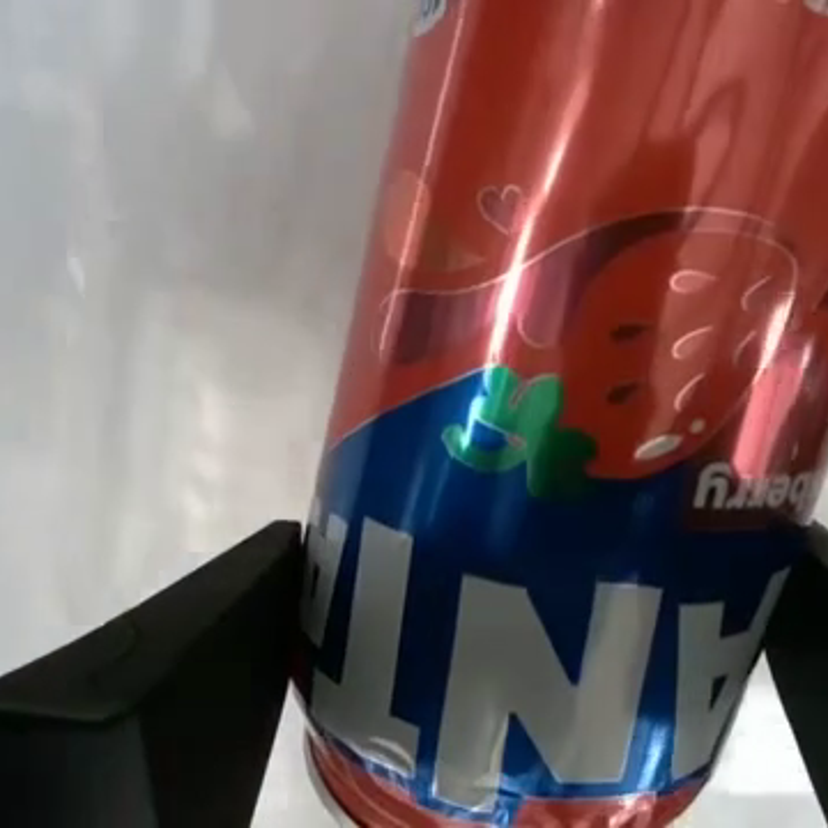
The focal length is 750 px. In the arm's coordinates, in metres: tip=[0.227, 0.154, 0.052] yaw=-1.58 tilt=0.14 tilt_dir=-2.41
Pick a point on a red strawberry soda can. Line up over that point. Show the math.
Red strawberry soda can: pixel (661, 162)
Spot straight below the gripper: (510, 551)
Error right in the image ≈ 0.006 m
Error up in the image ≈ 0.057 m
Image right, in the arm's axes = (cos(yaw), sin(yaw)) = (cos(-1.58), sin(-1.58)) = (-0.009, -1.000)
Image up, in the arm's axes = (-sin(yaw), cos(yaw)) = (1.000, -0.009)
Move = error right · image right + error up · image up = 0.006 · (-0.009, -1.000) + 0.057 · (1.000, -0.009) = (0.057, -0.007) m
Target = tip + move = (0.227, 0.154) + (0.057, -0.007) = (0.284, 0.147) m
Distance to move = √(0.057² + (-0.007)²) = 0.057 m
Already lined up (within 0.02 m)? 0.057 ≥ 0.02, so no
